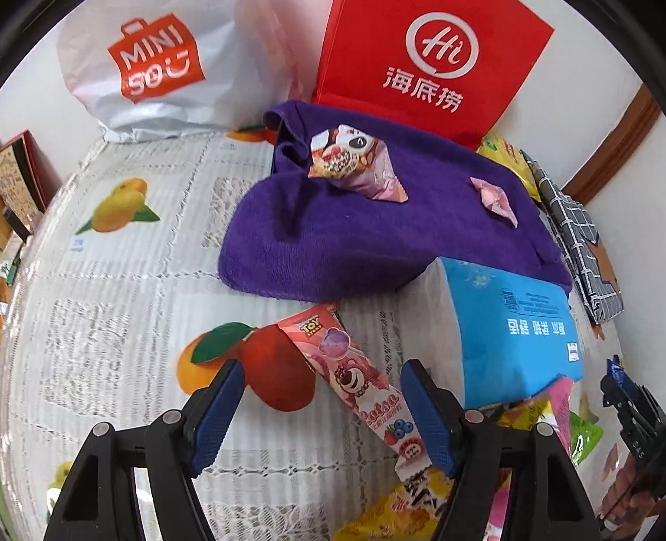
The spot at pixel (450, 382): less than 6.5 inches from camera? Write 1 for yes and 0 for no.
1

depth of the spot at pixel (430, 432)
It's about 7.5 centimetres away.

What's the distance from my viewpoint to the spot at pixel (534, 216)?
Roughly 28.2 centimetres from the viewpoint.

